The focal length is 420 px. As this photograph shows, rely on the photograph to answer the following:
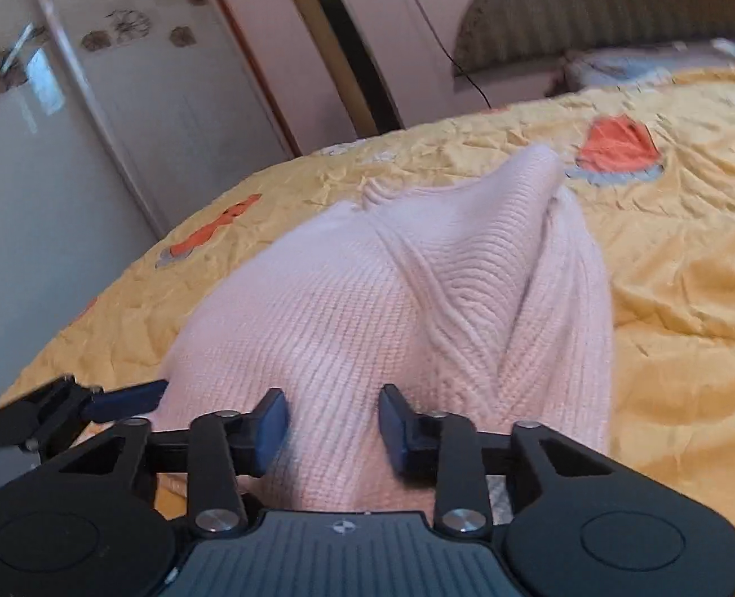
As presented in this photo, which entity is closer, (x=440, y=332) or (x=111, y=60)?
(x=440, y=332)

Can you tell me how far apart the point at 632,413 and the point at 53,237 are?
111.2 centimetres

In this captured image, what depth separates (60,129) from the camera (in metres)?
0.809

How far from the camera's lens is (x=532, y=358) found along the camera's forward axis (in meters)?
0.140

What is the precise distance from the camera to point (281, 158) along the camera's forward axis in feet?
5.246

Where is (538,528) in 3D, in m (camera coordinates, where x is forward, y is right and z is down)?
(0.054, 0.027, 0.035)

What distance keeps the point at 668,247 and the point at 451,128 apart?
0.468 meters

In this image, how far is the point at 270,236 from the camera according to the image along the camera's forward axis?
504 millimetres

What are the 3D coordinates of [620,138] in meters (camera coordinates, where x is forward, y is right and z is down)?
(0.370, 0.275, -0.171)

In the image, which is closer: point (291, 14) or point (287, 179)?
point (287, 179)

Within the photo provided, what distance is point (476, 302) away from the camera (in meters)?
0.149

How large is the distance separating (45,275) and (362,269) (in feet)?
3.129

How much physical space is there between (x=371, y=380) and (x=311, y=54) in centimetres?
157.9

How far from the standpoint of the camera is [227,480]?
6.6cm

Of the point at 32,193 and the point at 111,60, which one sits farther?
the point at 111,60

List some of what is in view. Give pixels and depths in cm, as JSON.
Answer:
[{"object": "sweater", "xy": [404, 305], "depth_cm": 17.4}]

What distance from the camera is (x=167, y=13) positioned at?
1.087 meters

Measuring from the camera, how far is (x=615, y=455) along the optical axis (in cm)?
13.4
